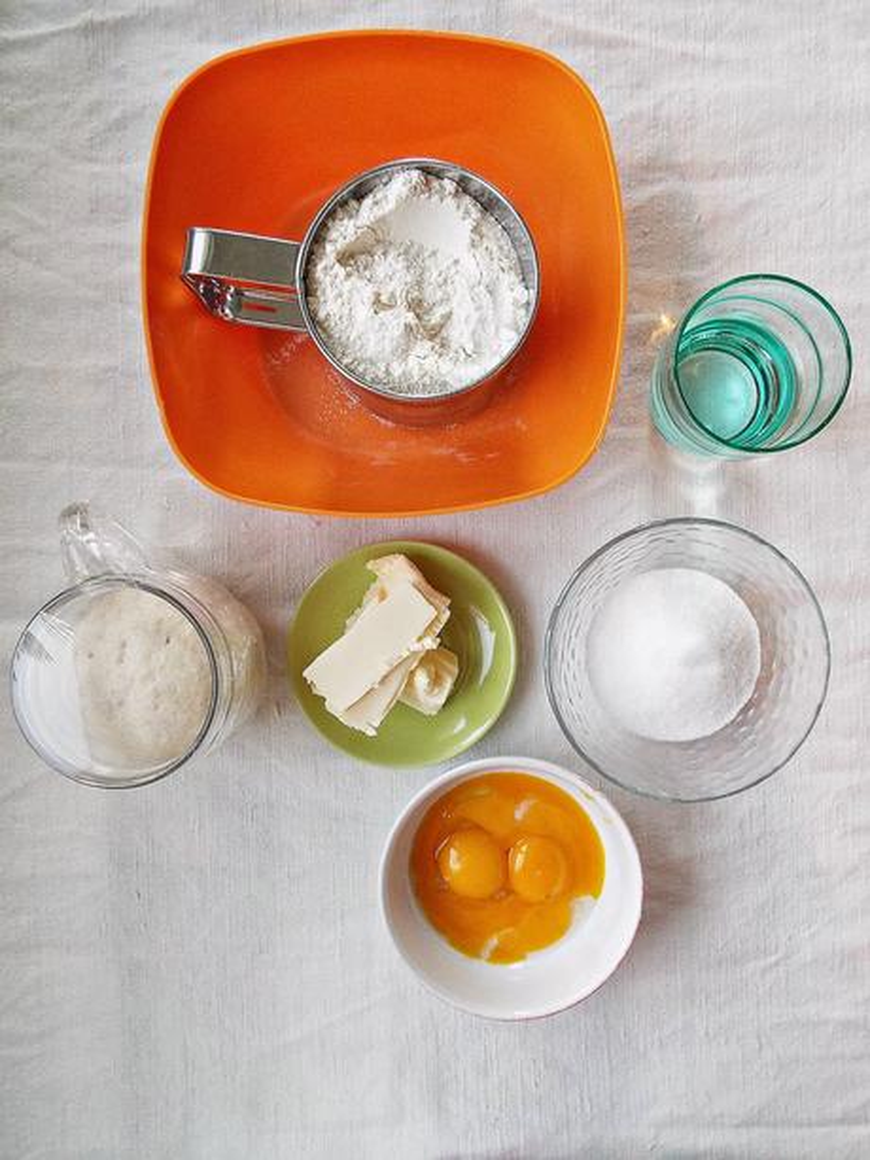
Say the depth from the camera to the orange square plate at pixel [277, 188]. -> about 29.3 in
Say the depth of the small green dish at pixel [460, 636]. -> about 30.1 in
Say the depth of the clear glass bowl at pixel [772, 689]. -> about 29.3 in
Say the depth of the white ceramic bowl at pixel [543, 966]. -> about 29.9 in
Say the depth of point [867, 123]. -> about 30.1 in
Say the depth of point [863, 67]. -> about 30.0 in
